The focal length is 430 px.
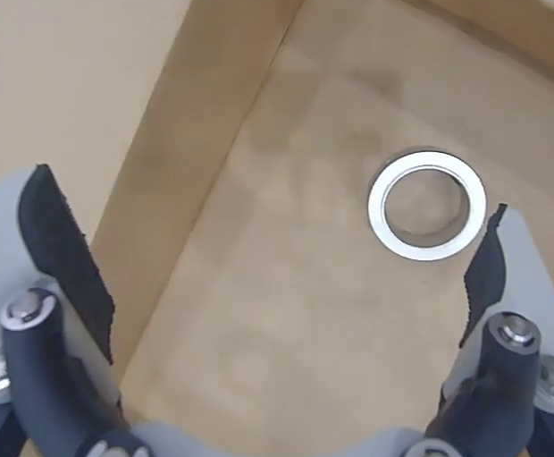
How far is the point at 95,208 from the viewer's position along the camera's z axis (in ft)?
0.533

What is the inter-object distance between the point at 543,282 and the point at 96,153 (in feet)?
0.479

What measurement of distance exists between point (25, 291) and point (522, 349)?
93 millimetres

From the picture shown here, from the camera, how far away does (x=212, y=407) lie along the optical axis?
0.259 meters

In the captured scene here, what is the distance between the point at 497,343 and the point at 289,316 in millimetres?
156

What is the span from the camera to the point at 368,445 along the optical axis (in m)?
0.068

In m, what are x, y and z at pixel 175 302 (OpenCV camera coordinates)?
(-0.056, 0.041, 0.243)

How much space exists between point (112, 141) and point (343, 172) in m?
0.103

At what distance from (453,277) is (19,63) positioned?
21.6cm

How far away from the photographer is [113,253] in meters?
0.183

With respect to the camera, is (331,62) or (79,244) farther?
(331,62)

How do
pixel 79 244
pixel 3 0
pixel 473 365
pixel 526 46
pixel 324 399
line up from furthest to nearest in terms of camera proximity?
pixel 324 399 > pixel 3 0 > pixel 526 46 > pixel 79 244 > pixel 473 365

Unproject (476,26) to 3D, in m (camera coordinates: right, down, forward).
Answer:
(0.082, -0.082, 0.166)

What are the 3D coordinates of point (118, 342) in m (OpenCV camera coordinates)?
(-0.086, 0.061, 0.236)

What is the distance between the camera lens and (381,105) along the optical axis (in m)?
0.186

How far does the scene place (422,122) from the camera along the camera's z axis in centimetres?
18.5

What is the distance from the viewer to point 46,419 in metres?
0.070

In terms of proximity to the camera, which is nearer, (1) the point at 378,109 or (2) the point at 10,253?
(2) the point at 10,253

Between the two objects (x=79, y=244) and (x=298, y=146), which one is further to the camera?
(x=298, y=146)

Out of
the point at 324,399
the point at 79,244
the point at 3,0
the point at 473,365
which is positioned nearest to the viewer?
the point at 473,365

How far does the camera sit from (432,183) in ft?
0.630

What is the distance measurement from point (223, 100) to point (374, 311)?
126mm

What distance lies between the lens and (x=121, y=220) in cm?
17.4
